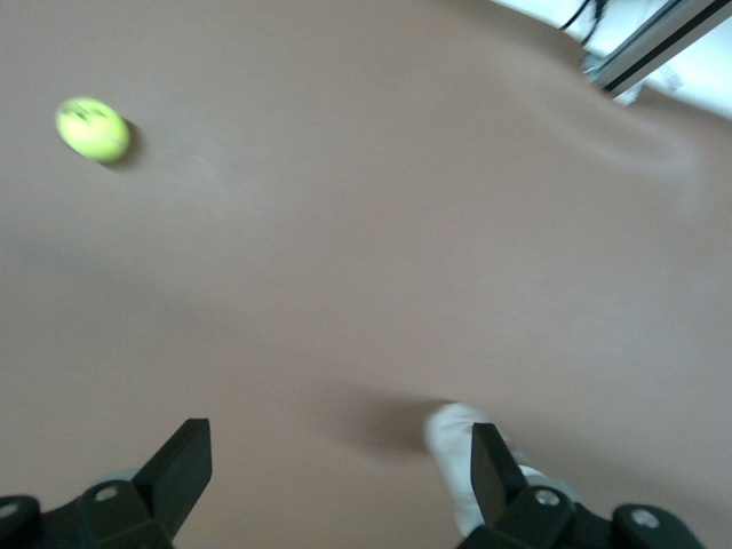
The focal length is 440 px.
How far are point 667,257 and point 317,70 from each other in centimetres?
52.9

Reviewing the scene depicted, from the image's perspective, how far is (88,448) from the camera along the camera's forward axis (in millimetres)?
582

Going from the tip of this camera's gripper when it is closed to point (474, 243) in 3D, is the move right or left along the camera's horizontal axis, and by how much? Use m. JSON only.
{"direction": "right", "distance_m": 0.148}

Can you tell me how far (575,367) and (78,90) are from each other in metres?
0.754

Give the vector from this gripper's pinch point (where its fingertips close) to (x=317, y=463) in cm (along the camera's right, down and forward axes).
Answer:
(-5.9, 18.2, 42.1)

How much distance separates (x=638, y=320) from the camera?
590mm

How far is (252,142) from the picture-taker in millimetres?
580

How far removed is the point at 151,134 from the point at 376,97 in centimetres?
30.0

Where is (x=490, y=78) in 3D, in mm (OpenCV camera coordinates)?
(159, -266, 583)

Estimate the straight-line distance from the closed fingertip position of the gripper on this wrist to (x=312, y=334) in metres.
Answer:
0.425

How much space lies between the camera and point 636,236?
589 mm

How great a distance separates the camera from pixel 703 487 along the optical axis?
1.945ft

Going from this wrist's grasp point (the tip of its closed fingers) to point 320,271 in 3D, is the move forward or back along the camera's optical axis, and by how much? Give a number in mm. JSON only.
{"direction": "forward", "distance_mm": 420}

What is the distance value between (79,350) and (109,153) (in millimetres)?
260

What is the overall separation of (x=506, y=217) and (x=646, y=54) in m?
0.233

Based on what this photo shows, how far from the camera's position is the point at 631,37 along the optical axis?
0.497 m

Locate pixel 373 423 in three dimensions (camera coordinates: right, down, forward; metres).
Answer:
(0.005, 0.191, 0.586)

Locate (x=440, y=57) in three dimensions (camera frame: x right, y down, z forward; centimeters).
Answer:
(9.4, -29.2, 58.1)

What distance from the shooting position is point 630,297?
0.589 metres

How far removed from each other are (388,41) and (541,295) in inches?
15.43

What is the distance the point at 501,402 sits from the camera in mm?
588

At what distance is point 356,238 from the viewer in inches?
22.98
